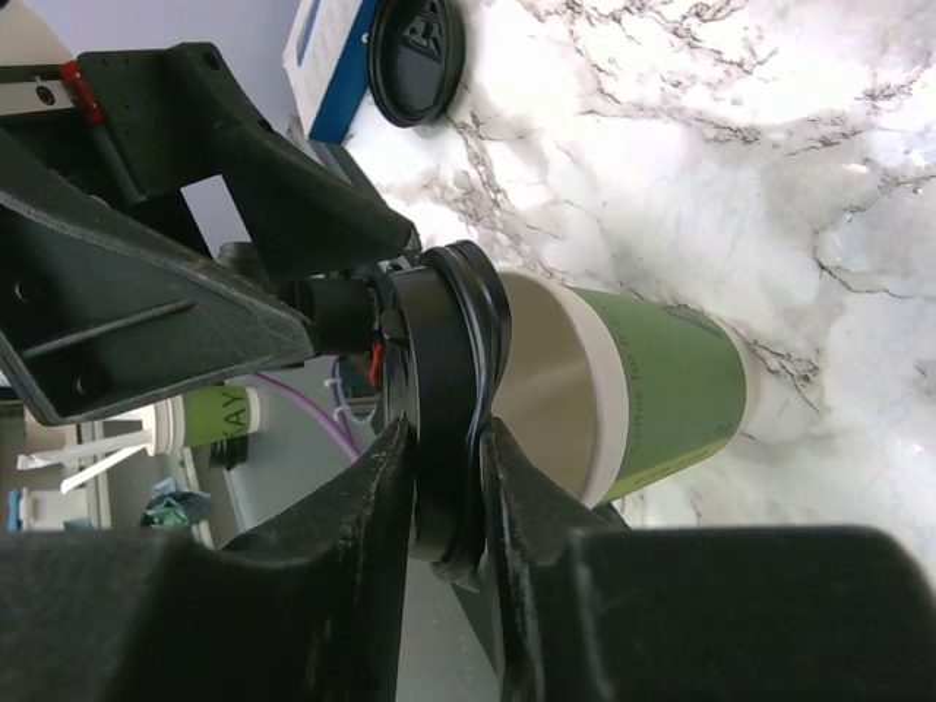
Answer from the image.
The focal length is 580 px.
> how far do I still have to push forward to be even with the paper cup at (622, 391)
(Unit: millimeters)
About 14 millimeters.
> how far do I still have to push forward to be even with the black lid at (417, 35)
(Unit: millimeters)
About 339 millimeters.
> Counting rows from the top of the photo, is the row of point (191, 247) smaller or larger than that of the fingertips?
Smaller.
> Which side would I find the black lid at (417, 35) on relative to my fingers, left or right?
Left.
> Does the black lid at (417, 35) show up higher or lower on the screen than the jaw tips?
Higher.
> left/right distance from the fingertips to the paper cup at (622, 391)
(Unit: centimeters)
Right: 4.8 centimeters.
